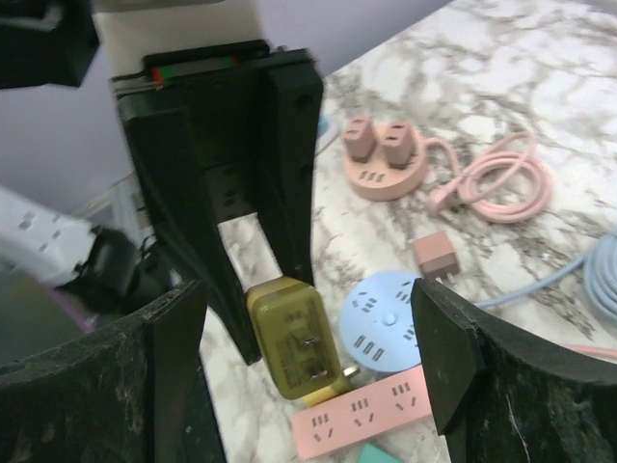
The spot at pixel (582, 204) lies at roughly 44 cm from the camera.
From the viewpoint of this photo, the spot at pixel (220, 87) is 16 cm away.
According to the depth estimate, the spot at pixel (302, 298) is 17 cm from the camera.
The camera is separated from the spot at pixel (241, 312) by 18 cm.
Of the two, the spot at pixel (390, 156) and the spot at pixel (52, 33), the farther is the spot at pixel (390, 156).
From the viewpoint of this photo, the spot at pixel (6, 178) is 69 cm away.
